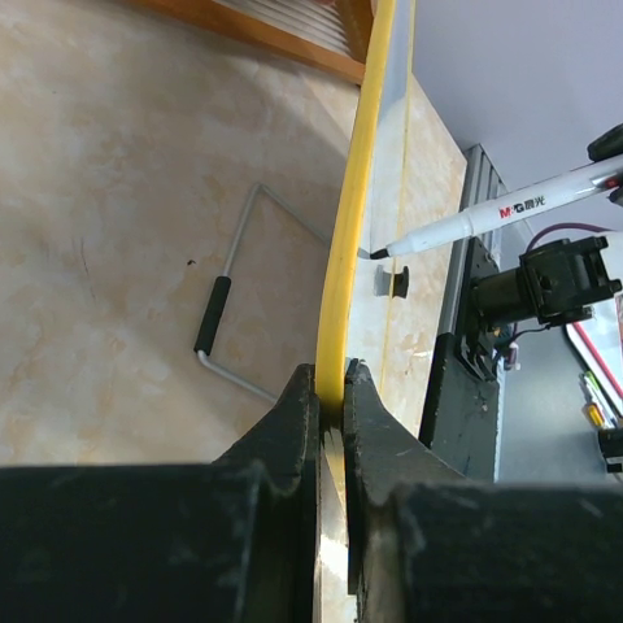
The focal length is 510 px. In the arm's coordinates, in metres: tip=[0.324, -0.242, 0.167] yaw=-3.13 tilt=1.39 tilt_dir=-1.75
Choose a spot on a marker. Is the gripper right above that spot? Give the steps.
Marker: at (602, 175)
Where the gripper would land: (107, 444)
Error right in the picture: about 0.052 m
Error up in the picture: about 0.064 m
Picture right, in the arm's axes = (cos(yaw), sin(yaw)) = (cos(-3.13), sin(-3.13)) = (-1.000, -0.012)
Picture up, in the arm's axes = (-sin(yaw), cos(yaw)) = (0.012, -1.000)
Move = error right * picture right + error up * picture up = 0.052 * (-1.000, -0.012) + 0.064 * (0.012, -1.000) = (-0.051, -0.065) m
New position = tip + move = (0.324, -0.242) + (-0.051, -0.065) = (0.273, -0.307) m
Length of the move = sqrt((-0.051)^2 + (-0.065)^2) = 0.083 m
Lined up (within 0.02 m)? 0.083 >= 0.02, so no
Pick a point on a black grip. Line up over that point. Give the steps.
Black grip: at (213, 314)
Where the gripper would land: (107, 444)
Error right in the picture: about 0.049 m
Error up in the picture: about 0.085 m
Picture right, in the arm's axes = (cos(yaw), sin(yaw)) = (cos(-3.13), sin(-3.13)) = (-1.000, -0.012)
Picture up, in the arm's axes = (-sin(yaw), cos(yaw)) = (0.012, -1.000)
Move = error right * picture right + error up * picture up = 0.049 * (-1.000, -0.012) + 0.085 * (0.012, -1.000) = (-0.048, -0.086) m
New position = tip + move = (0.324, -0.242) + (-0.048, -0.086) = (0.276, -0.328) m
Length of the move = sqrt((-0.048)^2 + (-0.086)^2) = 0.098 m
Lined up already (within 0.02 m)? 0.098 >= 0.02, so no
